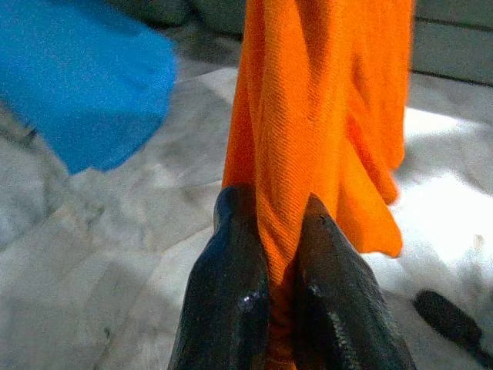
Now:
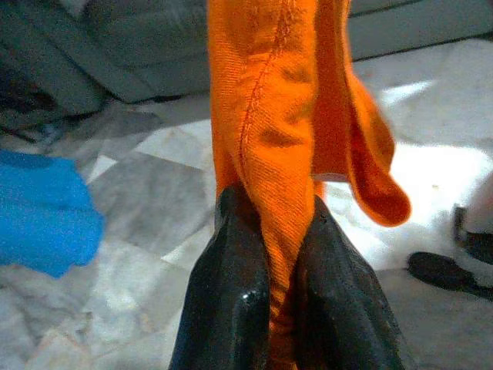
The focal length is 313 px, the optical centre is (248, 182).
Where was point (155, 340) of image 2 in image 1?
[151, 258]
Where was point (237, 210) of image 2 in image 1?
on the gripper
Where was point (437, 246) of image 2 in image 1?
[454, 295]
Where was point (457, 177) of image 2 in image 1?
out of view
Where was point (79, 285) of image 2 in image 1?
[102, 180]
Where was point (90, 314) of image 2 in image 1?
[102, 210]
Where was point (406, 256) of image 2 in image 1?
[417, 289]
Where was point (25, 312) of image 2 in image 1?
[47, 183]
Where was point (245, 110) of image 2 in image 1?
moved
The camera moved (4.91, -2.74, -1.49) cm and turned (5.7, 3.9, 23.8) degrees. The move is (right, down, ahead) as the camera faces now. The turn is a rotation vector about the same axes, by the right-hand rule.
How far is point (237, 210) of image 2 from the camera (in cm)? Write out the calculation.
Same point in image 1: it moves with the camera, so can't triangulate
Depth by eye: about 7.0 cm
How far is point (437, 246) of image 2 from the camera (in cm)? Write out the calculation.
Same point in image 1: (454, 295)
Lens distortion: small
Without the rotation = (454, 295) rotated by (-5.7, -3.9, -23.8) degrees = (463, 236)
Disparity in x = 463 - 437 = 26 px
Pixels from centre = 463 - 248 = 215 px
Depth = (focal length * move right - pixels from centre * move ahead) / disparity = (313 * 4.91 - 215 * (-1.49)) / 26 = (1536.83 - (-320.35)) / 26 = 1857.18 / 26 = 71.4 cm
